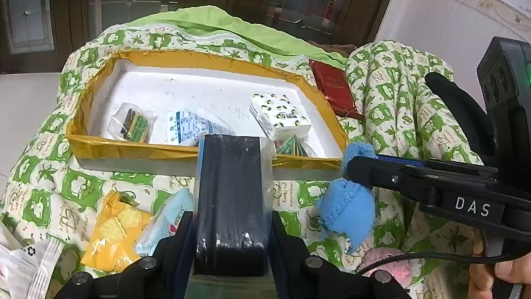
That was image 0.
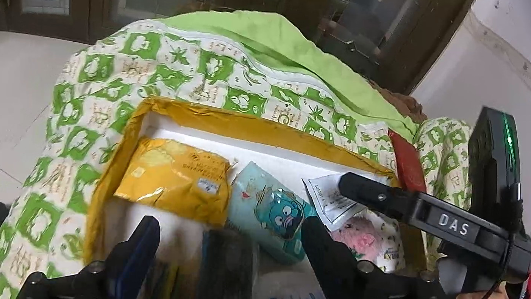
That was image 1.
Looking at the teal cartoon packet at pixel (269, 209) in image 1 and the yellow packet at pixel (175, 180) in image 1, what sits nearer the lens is the yellow packet.
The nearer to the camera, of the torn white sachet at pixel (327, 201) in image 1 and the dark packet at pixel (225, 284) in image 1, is the dark packet.
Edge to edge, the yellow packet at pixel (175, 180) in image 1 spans 2.7 inches.
